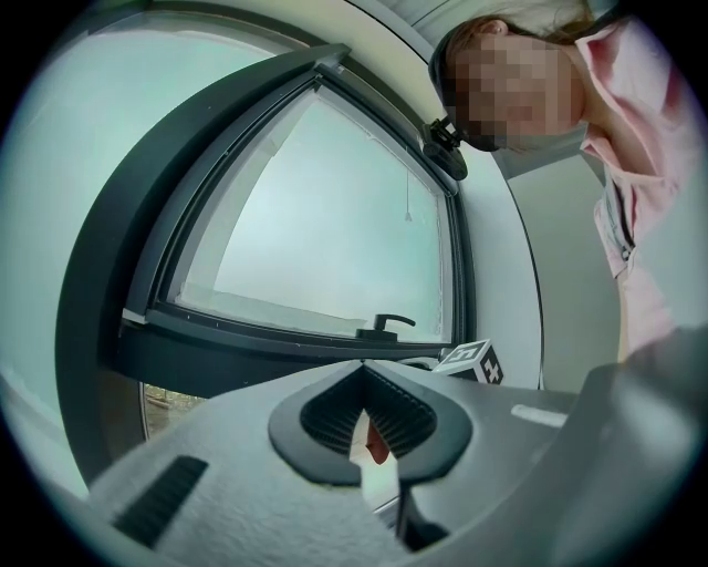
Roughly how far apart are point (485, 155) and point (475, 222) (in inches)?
18.58

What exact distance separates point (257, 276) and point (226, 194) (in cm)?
16.7

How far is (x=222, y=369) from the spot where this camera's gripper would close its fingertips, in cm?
19.2

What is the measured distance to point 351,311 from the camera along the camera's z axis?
1.221ft

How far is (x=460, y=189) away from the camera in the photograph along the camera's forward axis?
30.83 inches

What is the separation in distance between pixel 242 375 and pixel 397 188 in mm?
694

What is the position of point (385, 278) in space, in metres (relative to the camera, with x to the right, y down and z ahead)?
(0.075, -0.005, 0.459)

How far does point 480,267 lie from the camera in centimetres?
63.0

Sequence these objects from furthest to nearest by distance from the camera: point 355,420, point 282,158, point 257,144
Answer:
1. point 282,158
2. point 257,144
3. point 355,420

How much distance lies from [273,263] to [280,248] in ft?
0.103

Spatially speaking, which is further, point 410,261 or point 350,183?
point 410,261

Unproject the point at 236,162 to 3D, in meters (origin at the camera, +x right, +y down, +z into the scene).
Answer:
(-0.215, -0.208, 0.219)

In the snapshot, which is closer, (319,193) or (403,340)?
(319,193)

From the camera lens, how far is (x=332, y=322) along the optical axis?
1.109 feet

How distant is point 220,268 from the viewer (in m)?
0.230

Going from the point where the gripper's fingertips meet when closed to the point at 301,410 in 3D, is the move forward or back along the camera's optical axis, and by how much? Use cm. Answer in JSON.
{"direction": "back", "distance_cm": 5.4}

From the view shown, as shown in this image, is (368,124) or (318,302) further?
(368,124)

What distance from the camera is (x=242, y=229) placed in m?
0.259

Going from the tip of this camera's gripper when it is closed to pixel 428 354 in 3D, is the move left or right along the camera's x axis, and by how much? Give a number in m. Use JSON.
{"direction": "right", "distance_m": 0.179}

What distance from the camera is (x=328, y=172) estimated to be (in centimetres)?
39.5

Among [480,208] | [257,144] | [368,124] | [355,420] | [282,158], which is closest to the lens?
[355,420]

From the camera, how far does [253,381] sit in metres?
0.180

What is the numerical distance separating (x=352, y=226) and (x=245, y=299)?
29.5 centimetres

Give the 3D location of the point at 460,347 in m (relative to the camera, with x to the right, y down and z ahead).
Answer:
(0.154, 0.101, 0.219)

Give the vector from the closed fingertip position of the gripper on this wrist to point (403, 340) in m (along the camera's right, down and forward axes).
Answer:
(0.120, 0.119, 0.343)

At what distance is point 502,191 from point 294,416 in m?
1.031

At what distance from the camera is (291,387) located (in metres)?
0.072
